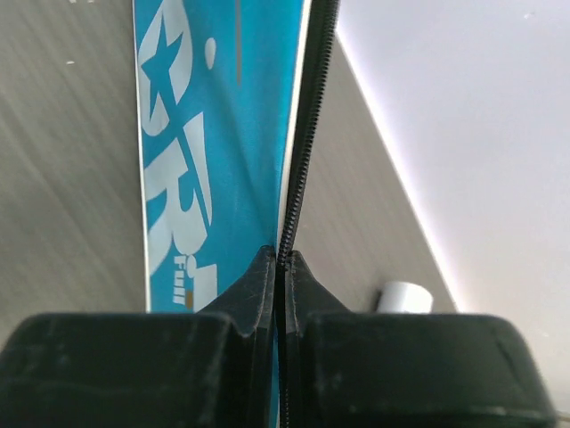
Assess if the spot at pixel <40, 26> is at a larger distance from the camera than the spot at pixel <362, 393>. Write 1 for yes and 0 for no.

1

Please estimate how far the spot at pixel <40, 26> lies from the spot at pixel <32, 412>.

32.0 centimeters

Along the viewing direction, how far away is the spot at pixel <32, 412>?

2.8 centimeters

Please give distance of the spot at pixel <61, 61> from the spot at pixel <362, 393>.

32.1 centimeters

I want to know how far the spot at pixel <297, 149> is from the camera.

13.6 centimeters

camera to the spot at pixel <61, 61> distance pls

26.2 centimeters

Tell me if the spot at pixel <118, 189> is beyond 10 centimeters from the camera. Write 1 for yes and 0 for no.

1

